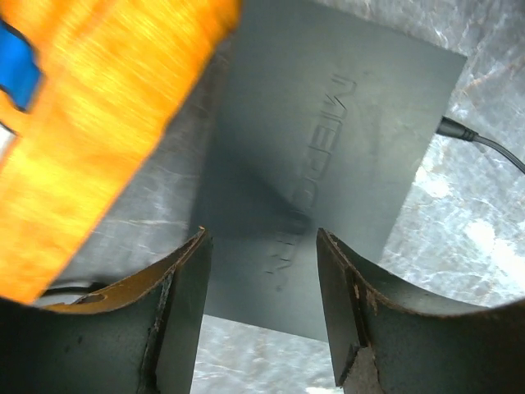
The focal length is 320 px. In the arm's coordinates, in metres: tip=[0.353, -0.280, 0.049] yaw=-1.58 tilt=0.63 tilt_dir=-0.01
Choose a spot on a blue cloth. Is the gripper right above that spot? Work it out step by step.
Blue cloth: pixel (20, 74)
Going straight down, the gripper lands at: (263, 230)
Offset right in the image ≈ -0.096 m
Offset up in the image ≈ 0.071 m
Image right, in the arm's axes = (cos(yaw), sin(yaw)) = (cos(-1.58), sin(-1.58)) = (-0.009, -1.000)
Image up, in the arm's axes = (-sin(yaw), cos(yaw)) = (1.000, -0.009)
Move = offset right × image right + offset up × image up = -0.096 × (-0.009, -1.000) + 0.071 × (1.000, -0.009) = (0.072, 0.095) m
New position = tip + move = (0.353, -0.280) + (0.072, 0.095) = (0.425, -0.185) m
Length of the move = √(0.072² + 0.095²) = 0.119 m
Lined up (within 0.02 m)? 0.119 ≥ 0.02, so no
